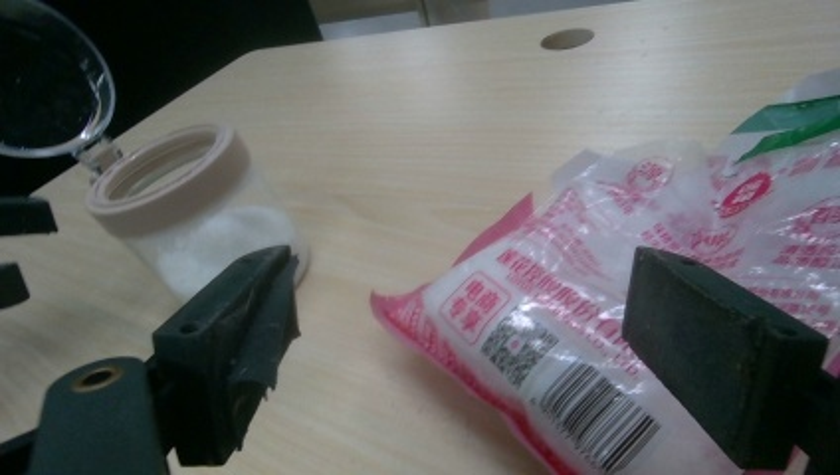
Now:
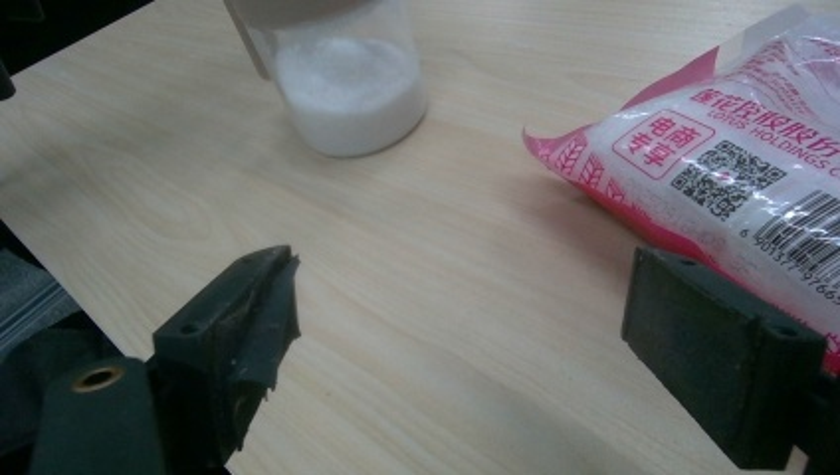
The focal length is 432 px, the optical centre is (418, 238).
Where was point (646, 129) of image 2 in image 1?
[463, 293]
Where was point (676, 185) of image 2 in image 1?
[484, 351]
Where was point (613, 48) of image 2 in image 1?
[471, 180]
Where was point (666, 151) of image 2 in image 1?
[476, 317]
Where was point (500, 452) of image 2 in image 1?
out of view
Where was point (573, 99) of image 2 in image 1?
[437, 238]
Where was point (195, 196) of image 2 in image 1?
hidden
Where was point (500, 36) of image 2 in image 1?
[377, 177]
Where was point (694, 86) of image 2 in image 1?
[506, 240]
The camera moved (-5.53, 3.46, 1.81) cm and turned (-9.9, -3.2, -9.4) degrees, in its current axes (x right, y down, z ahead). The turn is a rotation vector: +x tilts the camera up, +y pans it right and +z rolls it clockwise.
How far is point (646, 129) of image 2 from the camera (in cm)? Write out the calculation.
Same point in image 1: (463, 293)
Lens distortion: small
Without the rotation = (463, 293) rotated by (9.9, 3.2, 9.4) degrees = (484, 227)
Parallax in x = 484 - 646 = -162 px
Pixels from centre = 484 - 418 = 66 px
Depth = (focal length * move right - pixels from centre * move ahead) / parallax = (432 * (-5.53) - 66 * 1.81) / (-162) = (-2388.96 - 119.46) / (-162) = -2508.42 / (-162) = 15.5 cm
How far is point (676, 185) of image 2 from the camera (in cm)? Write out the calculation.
Same point in image 1: (484, 351)
Lens distortion: small
Without the rotation = (484, 351) rotated by (9.9, 3.2, 9.4) degrees = (493, 286)
Parallax in x = 493 - 676 = -183 px
Pixels from centre = 493 - 418 = 75 px
Depth = (focal length * move right - pixels from centre * move ahead) / parallax = (432 * (-5.53) - 75 * 1.81) / (-183) = (-2388.96 - 135.75) / (-183) = -2524.71 / (-183) = 13.8 cm
